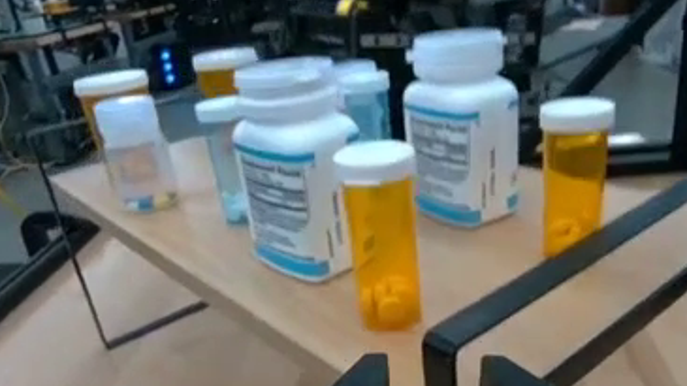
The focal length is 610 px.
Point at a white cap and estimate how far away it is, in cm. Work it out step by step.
Location: (573, 115)
Edge pixels: (541, 114), (614, 114)
Size in the image = 614 − 541 = 73 px
Actual size ≈ 2.6 cm
Distance from the camera = focal length × actual size ÷ size in the image = 610 × 2.6 ÷ 73 = 21.7 cm
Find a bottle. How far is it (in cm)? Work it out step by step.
Location: (460, 100)
Edge pixels: (405, 128), (518, 128)
Size in the image = 518 − 405 = 113 px
Actual size ≈ 5.3 cm
Distance from the camera = focal length × actual size ÷ size in the image = 610 × 5.3 ÷ 113 = 28.6 cm
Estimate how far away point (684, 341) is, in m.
0.439
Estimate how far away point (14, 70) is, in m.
4.504
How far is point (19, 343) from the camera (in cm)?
53.0
